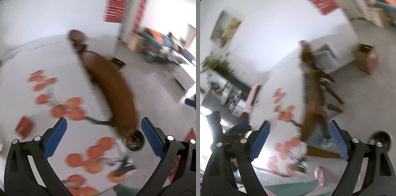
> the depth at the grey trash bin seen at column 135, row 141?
80 cm.
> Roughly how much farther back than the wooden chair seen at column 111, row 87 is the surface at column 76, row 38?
27 cm.
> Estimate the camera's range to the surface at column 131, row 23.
195 cm.
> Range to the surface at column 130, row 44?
236 cm.
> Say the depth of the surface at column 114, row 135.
27 cm.
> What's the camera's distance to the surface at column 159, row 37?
204 cm.
